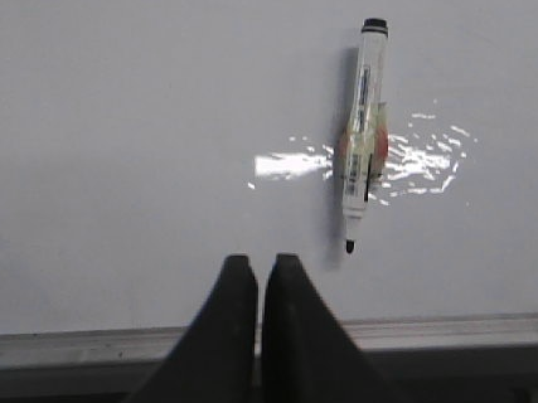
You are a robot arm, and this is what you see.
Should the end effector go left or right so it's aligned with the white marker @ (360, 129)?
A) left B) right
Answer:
B
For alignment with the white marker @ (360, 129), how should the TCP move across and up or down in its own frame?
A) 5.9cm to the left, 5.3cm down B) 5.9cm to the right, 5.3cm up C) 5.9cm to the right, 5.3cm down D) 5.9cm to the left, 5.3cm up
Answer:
C
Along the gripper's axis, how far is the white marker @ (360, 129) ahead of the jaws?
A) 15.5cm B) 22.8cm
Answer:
B
